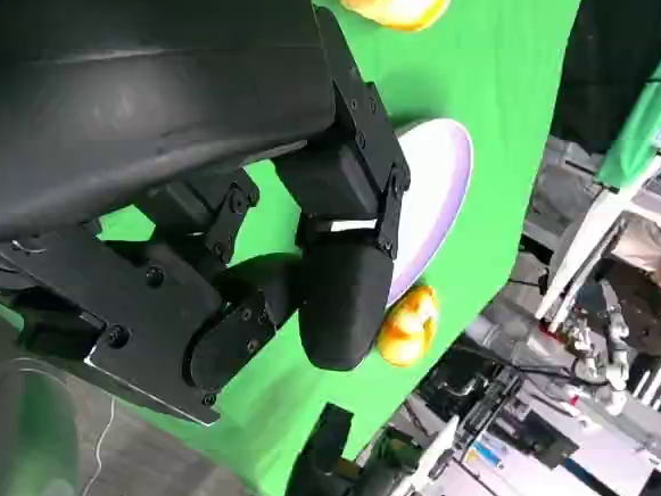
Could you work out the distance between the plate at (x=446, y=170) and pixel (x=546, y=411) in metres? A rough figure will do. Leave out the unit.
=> 3.0
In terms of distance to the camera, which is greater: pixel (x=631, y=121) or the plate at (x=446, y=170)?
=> pixel (x=631, y=121)
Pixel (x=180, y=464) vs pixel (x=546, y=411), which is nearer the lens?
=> pixel (x=180, y=464)
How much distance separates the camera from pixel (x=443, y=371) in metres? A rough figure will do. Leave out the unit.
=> 2.8
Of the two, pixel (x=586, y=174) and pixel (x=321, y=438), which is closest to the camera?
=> pixel (x=321, y=438)
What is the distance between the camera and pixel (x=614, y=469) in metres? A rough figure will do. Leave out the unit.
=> 2.7
